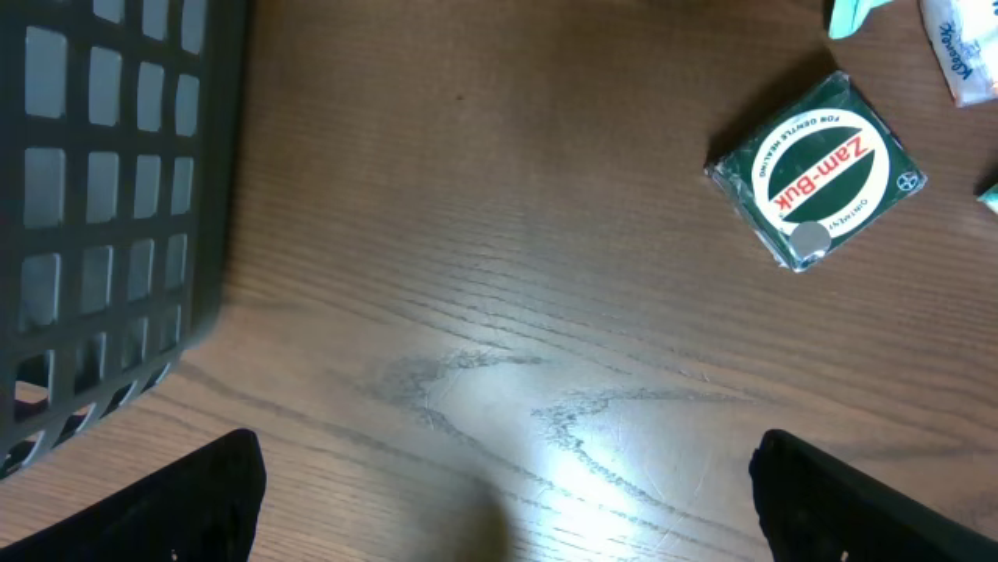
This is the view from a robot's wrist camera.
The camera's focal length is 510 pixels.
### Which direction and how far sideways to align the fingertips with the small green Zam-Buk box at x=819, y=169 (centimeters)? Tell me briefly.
Roughly 13.7 cm right.

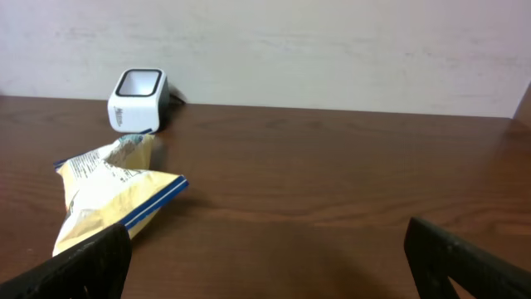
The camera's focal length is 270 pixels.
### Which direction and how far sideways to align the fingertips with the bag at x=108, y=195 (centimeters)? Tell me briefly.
Roughly 14.3 cm left.

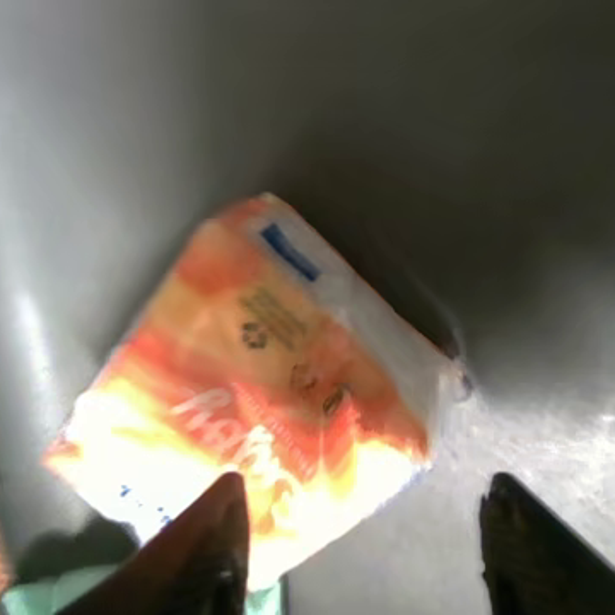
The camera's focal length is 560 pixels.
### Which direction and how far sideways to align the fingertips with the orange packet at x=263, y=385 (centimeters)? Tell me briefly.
Roughly 1.5 cm left.

